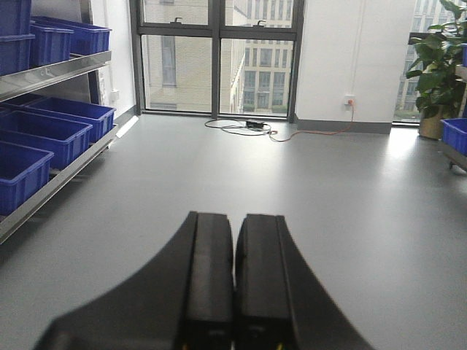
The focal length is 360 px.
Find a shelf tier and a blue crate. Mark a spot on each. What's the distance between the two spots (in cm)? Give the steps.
Shelf tier: pixel (20, 83), depth ≈ 150.3 cm
Blue crate: pixel (23, 186), depth ≈ 151.2 cm
Difference in the image plane ≈ 42.8 cm
Depth difference = 151.2 - 150.3 = 0.9 cm
Distance = √(difference in the image plane² + depth difference²) = √(42.8² + 0.9²) = 42.8 cm
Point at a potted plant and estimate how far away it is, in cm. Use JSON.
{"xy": [440, 87], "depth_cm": 323.1}
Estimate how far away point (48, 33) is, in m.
1.642
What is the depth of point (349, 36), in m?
3.359
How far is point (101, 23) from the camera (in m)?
2.920
